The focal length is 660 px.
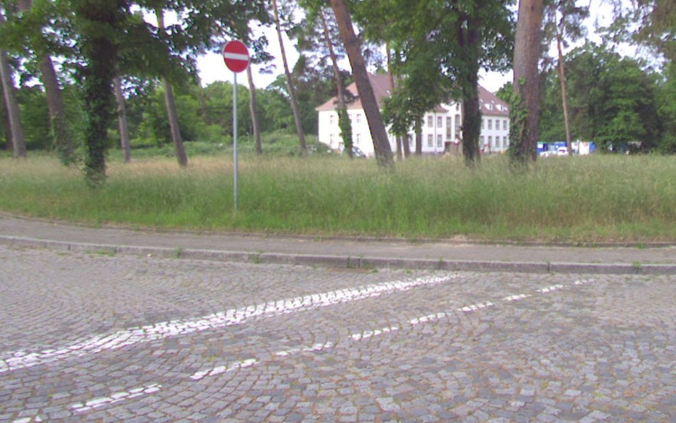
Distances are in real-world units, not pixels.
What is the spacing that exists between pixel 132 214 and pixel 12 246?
80.4 inches

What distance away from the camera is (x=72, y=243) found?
11551mm

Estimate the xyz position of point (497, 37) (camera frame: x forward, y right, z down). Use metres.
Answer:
(25.03, 6.24, -6.59)

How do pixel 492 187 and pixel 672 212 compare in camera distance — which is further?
pixel 492 187

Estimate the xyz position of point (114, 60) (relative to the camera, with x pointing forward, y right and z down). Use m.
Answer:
(16.01, -5.17, -3.44)

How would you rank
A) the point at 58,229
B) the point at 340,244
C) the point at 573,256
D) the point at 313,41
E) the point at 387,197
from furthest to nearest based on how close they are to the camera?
the point at 313,41, the point at 58,229, the point at 387,197, the point at 340,244, the point at 573,256

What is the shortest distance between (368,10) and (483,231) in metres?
14.3

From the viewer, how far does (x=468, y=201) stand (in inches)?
425

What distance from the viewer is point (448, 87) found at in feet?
80.7

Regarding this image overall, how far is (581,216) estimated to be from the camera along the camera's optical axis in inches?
415

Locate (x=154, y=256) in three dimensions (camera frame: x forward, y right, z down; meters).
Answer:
(10.47, -2.70, 0.63)

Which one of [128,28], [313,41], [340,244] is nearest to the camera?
[340,244]

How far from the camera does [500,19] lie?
66.2 feet

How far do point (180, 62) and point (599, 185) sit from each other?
11.5 metres

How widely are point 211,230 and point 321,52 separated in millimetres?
55487

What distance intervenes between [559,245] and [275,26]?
9018mm

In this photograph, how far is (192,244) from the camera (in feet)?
36.7

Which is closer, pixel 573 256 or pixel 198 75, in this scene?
pixel 573 256

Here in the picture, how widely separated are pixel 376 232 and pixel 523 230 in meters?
2.35

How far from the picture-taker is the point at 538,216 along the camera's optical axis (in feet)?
34.5

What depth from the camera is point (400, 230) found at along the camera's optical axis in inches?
421

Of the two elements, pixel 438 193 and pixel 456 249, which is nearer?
pixel 456 249

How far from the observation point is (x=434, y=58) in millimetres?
24122
